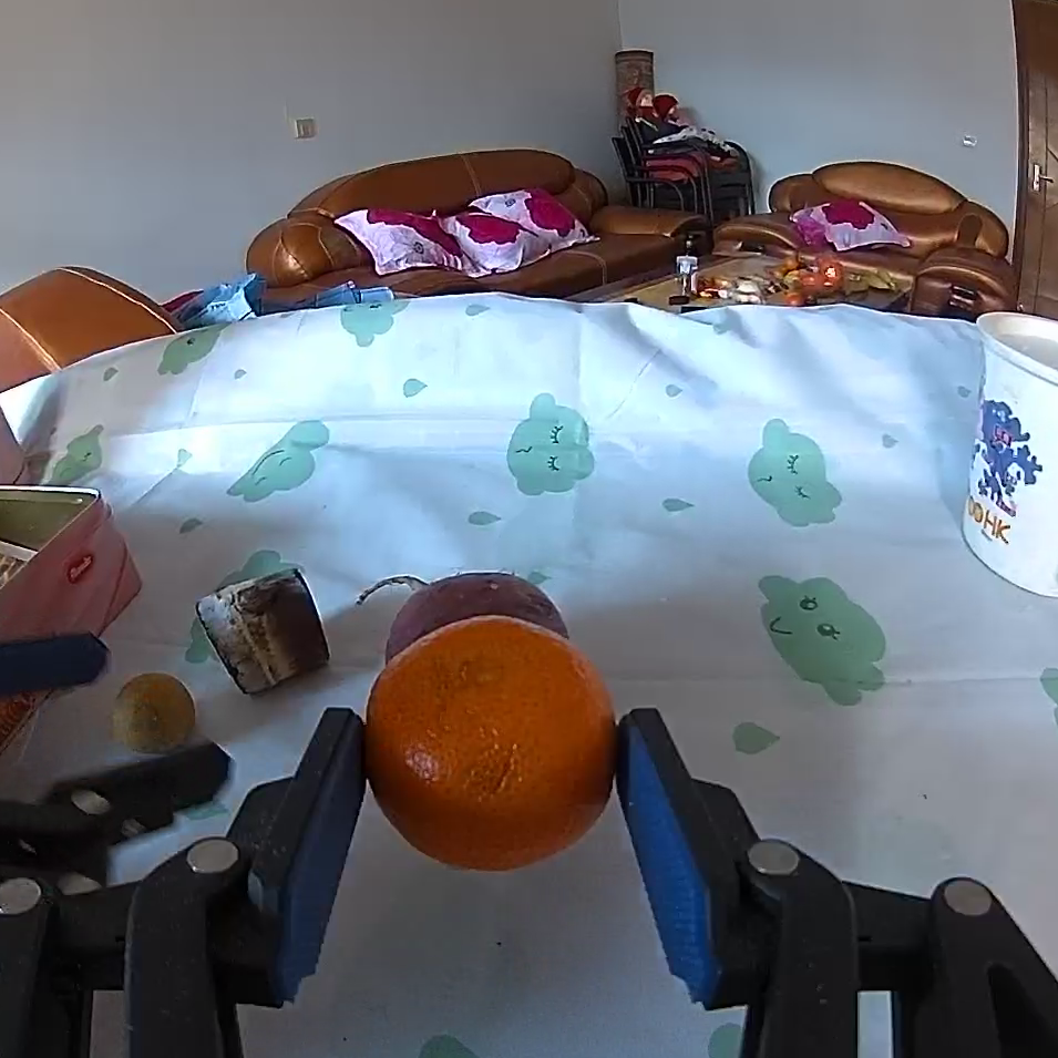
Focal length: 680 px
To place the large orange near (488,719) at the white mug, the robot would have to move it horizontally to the right in the image.
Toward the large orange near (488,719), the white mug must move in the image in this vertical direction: down.
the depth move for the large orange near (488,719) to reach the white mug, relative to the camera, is farther
